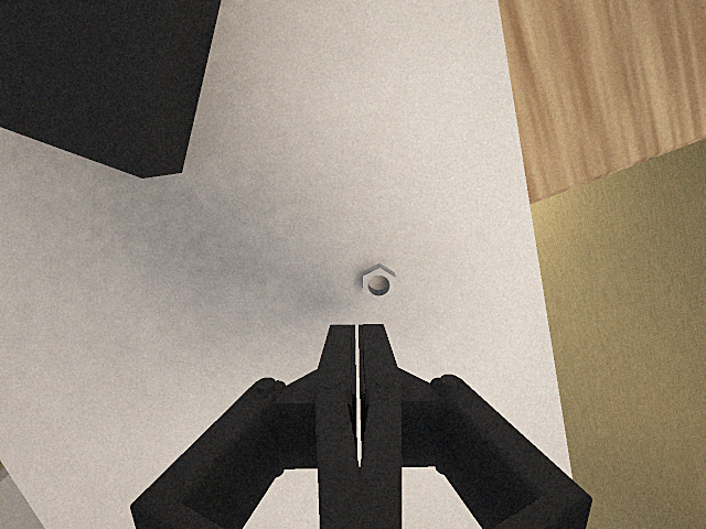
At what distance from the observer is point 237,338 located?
0.17 metres

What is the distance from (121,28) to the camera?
0.366 ft

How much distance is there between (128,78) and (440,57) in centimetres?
10.1

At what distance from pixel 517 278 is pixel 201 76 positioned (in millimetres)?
143

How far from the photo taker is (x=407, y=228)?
15.5cm

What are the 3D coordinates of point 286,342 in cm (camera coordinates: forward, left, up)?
(17.2, 2.9, -3.4)

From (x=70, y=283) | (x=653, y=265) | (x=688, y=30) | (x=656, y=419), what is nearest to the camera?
(x=688, y=30)

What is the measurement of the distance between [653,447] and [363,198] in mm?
1495

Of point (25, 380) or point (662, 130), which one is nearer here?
point (662, 130)

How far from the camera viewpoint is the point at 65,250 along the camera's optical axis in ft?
0.54

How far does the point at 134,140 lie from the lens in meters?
0.12

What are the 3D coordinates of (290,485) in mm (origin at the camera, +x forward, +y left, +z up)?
(195, 31, -111)

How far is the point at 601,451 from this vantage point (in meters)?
1.20

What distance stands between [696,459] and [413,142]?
159.9 cm

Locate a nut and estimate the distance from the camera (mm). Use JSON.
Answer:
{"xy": [383, 292], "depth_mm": 159}

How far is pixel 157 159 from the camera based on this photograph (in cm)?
13.0

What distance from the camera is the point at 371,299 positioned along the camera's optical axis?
16.5cm

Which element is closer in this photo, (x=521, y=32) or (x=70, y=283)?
(x=521, y=32)
